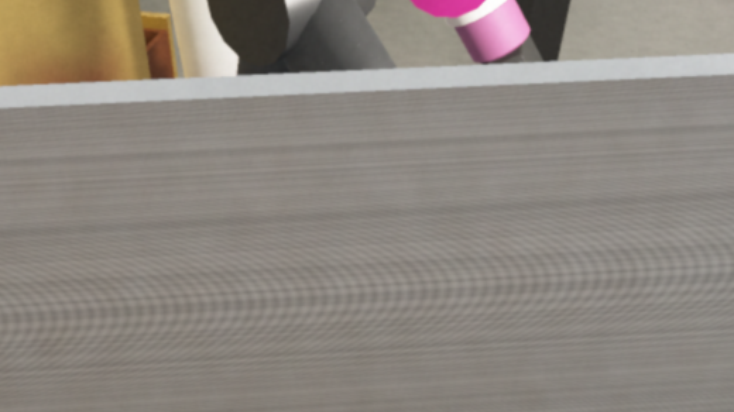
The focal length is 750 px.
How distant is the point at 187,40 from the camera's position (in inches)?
33.30

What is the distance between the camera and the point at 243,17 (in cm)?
61.4

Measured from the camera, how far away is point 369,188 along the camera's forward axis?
1.196ft

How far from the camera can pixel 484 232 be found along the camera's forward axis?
392 millimetres

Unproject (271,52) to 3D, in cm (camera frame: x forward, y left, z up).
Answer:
(61.1, 7.8, 12.6)

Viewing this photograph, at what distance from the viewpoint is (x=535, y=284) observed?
420 mm

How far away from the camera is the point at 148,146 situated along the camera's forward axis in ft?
1.091

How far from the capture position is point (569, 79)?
0.346m

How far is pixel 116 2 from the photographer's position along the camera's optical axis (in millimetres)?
842

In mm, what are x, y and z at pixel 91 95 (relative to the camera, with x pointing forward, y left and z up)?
(322, 122, 49)

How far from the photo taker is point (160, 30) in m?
1.046
